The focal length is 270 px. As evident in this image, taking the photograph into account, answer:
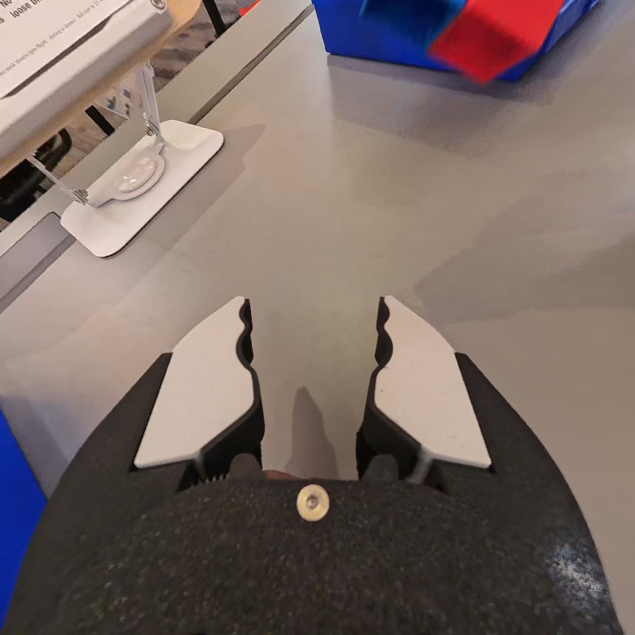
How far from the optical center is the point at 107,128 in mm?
1818

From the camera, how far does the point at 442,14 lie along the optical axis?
0.102m

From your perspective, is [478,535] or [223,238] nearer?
[478,535]

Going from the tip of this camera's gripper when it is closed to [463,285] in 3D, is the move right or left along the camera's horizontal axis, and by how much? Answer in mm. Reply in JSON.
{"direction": "right", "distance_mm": 106}

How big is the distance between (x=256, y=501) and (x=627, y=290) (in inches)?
9.36

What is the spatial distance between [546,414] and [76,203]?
574 millimetres

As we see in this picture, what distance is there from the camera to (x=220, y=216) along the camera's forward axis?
0.296 m

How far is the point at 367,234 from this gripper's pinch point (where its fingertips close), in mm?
118

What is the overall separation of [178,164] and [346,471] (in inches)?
16.19

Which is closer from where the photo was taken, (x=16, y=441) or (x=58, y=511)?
(x=58, y=511)

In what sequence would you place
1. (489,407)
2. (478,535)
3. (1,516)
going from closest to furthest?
1. (478,535)
2. (489,407)
3. (1,516)

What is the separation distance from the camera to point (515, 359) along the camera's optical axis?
16.4 cm

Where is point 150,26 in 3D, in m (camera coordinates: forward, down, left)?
(0.230, -0.251, 0.144)

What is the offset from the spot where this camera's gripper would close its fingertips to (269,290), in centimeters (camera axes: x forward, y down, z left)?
(9.3, -1.5, 4.2)

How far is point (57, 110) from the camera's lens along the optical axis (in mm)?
215

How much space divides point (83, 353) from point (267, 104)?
0.384 m

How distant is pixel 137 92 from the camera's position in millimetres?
1772

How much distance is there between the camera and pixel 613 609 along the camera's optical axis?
0.043 m

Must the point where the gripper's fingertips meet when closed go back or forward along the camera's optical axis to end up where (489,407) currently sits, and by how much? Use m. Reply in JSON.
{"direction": "back", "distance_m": 0.072}

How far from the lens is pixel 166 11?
0.233 m

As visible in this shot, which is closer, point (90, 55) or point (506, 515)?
point (506, 515)

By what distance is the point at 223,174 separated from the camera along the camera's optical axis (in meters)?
0.328

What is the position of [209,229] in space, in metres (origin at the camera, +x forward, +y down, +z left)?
(0.291, -0.096, 0.118)

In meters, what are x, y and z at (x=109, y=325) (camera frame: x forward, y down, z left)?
(0.270, 0.009, 0.210)

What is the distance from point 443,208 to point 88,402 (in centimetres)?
35.1

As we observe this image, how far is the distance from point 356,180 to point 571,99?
0.197 m

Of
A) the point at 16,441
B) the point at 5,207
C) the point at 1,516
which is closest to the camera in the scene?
the point at 1,516
